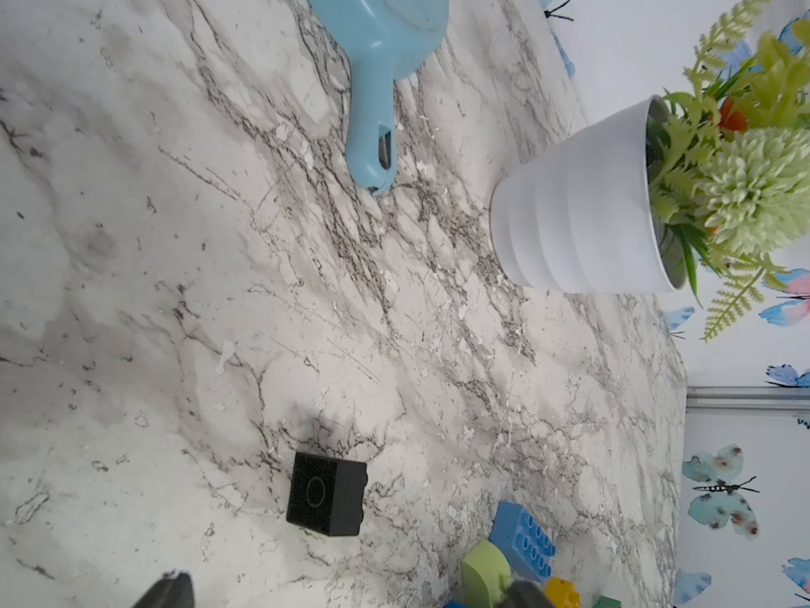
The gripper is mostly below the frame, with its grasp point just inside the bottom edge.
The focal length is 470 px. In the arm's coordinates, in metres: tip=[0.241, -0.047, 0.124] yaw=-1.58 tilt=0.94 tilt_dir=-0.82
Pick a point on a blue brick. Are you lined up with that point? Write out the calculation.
Blue brick: pixel (521, 538)
Going straight down, the gripper lands at: (123, 504)
Gap right in the image: about 0.278 m
Gap up in the image: about -0.060 m
Image right, in the arm's axes = (cos(yaw), sin(yaw)) = (cos(-1.58), sin(-1.58)) = (-0.009, -1.000)
Image up, in the arm's axes = (-sin(yaw), cos(yaw)) = (1.000, -0.009)
Move = gap right * image right + gap up * image up = 0.278 * (-0.009, -1.000) + (-0.060) * (1.000, -0.009) = (-0.063, -0.277) m
Target = tip + move = (0.241, -0.047) + (-0.063, -0.277) = (0.178, -0.324) m
Length of the move = sqrt((-0.063)^2 + (-0.277)^2) = 0.284 m
Lined up (within 0.02 m)? 0.284 >= 0.02, so no
